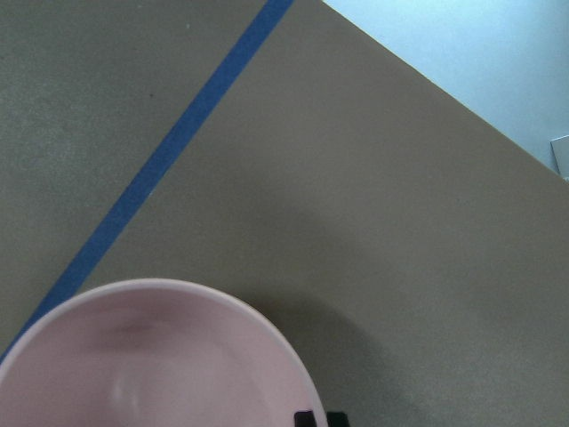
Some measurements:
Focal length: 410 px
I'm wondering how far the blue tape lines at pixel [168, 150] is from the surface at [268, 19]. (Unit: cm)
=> 8
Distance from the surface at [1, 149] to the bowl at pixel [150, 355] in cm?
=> 12
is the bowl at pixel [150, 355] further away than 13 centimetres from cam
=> Yes.
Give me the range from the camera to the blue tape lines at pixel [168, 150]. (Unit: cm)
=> 19
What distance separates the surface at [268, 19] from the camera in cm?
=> 19
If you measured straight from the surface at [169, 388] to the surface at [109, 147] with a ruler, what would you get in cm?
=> 11
